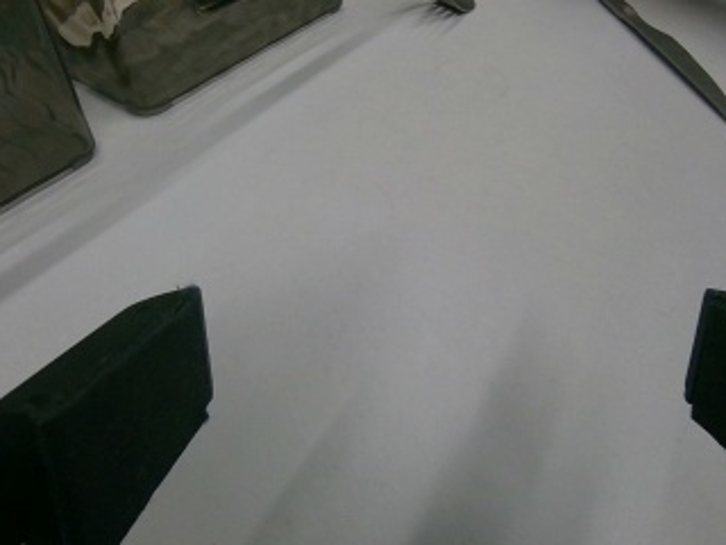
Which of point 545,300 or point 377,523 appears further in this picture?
point 545,300

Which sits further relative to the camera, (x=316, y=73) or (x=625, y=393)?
(x=316, y=73)

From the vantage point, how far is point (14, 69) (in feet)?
0.52

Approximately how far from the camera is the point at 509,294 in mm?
172

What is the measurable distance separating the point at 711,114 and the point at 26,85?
12.46 inches

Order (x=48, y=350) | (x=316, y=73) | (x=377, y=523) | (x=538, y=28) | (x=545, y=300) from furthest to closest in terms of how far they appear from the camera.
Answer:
(x=538, y=28) > (x=316, y=73) > (x=545, y=300) > (x=48, y=350) > (x=377, y=523)

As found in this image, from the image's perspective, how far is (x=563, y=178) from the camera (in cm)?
21.4

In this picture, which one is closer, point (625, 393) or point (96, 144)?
point (625, 393)

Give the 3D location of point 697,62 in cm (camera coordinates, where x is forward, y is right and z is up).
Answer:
(29.0, 21.0, 13.2)

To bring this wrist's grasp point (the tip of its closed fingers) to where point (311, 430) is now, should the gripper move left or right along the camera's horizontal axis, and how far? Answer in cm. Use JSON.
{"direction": "left", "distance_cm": 3.3}

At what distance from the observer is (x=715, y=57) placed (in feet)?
0.99

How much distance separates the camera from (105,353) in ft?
0.22

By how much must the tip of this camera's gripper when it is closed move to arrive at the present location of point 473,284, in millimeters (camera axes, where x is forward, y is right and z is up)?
(61, 20, 3)

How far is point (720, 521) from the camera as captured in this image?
0.420ft

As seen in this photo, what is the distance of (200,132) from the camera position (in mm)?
211

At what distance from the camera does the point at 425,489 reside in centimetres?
13.0

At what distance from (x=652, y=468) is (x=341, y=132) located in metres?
0.17

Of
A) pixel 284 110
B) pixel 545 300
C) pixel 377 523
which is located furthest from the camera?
pixel 284 110

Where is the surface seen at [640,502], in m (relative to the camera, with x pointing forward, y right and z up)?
(0.130, 0.077, -0.064)

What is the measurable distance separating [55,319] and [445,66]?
0.704ft

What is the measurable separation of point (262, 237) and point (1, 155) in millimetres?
84

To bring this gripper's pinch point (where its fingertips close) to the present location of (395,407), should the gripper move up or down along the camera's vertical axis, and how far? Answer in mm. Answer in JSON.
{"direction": "down", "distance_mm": 32}

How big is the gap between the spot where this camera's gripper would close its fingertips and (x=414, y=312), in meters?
0.05

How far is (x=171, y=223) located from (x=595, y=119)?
209mm

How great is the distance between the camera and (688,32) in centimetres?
32.4

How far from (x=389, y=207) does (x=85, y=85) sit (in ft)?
0.47

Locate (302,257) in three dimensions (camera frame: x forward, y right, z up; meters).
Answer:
(0.175, -0.021, 0.005)
